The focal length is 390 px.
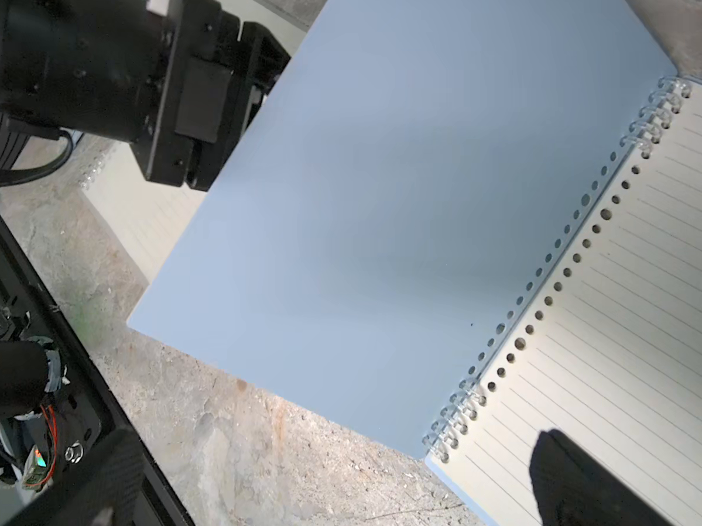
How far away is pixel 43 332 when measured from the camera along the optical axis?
1.229ft

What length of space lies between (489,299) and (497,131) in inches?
3.46

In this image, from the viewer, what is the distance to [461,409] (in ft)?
0.817

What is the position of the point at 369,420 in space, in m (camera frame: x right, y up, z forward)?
(0.009, -0.081, 0.227)

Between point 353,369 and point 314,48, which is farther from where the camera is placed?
point 353,369

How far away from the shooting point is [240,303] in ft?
0.560

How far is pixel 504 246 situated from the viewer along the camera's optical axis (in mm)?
225

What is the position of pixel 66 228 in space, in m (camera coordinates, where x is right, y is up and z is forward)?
(-0.310, 0.035, 0.408)

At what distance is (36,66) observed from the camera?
0.126 metres

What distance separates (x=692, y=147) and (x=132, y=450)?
29.7 cm

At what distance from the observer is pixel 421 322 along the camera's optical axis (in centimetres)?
21.8

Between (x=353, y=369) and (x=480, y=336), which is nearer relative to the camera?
(x=353, y=369)

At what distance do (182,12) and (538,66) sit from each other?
0.541 ft

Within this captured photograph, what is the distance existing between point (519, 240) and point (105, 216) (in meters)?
0.382

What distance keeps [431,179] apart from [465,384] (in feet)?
0.414

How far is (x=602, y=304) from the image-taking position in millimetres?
234

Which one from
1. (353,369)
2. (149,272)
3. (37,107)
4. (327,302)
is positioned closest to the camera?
(37,107)

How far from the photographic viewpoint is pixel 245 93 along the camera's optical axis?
0.492 feet

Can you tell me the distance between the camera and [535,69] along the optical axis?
0.637ft

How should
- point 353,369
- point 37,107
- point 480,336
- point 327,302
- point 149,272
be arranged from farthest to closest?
point 149,272
point 480,336
point 353,369
point 327,302
point 37,107

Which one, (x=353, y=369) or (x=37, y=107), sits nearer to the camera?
(x=37, y=107)

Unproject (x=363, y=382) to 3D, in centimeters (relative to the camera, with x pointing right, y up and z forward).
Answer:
(0.6, -5.8, 21.4)

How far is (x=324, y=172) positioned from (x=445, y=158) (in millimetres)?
62
